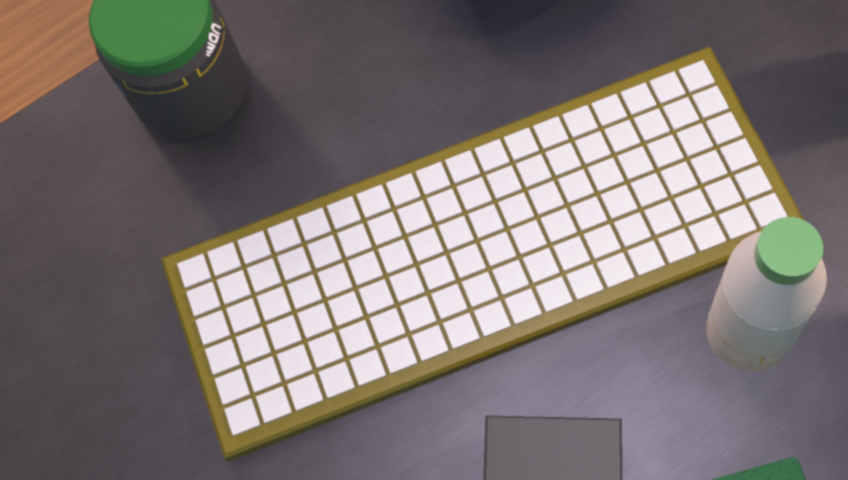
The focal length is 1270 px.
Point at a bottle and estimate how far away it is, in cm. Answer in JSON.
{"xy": [767, 295], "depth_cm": 61.6}
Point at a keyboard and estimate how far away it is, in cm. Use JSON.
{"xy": [472, 251], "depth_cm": 73.7}
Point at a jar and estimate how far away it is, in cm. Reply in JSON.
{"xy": [171, 62], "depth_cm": 71.8}
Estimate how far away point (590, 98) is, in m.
0.77
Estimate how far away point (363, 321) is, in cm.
72.8
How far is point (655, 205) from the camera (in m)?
0.74
